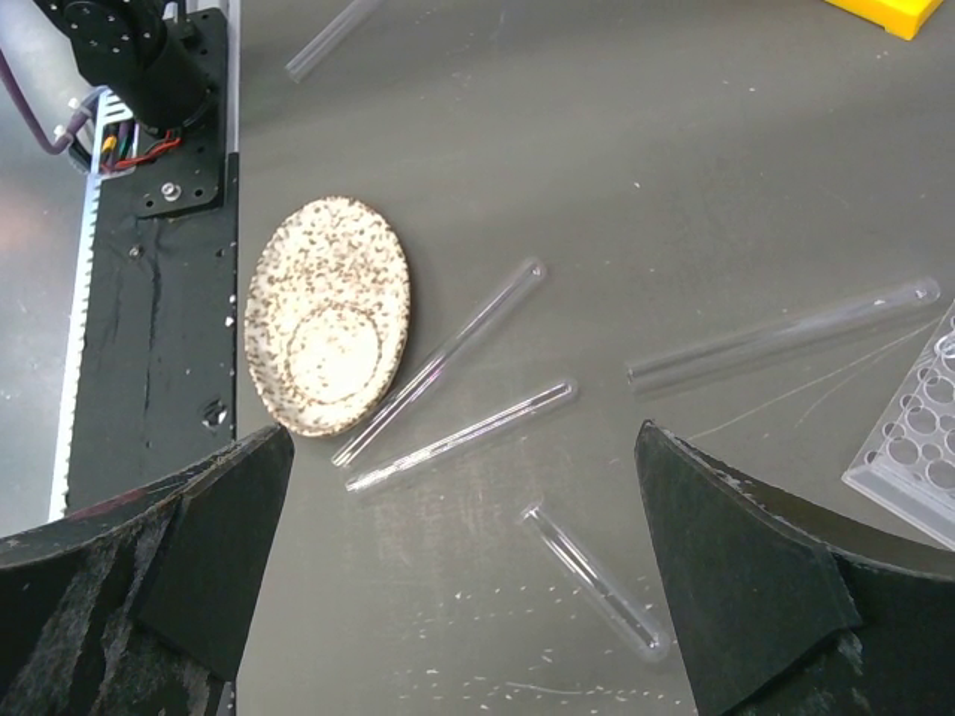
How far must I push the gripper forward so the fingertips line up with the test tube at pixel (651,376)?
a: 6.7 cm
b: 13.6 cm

b

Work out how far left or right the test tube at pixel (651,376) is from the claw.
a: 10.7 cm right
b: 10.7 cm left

a

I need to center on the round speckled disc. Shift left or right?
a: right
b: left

b

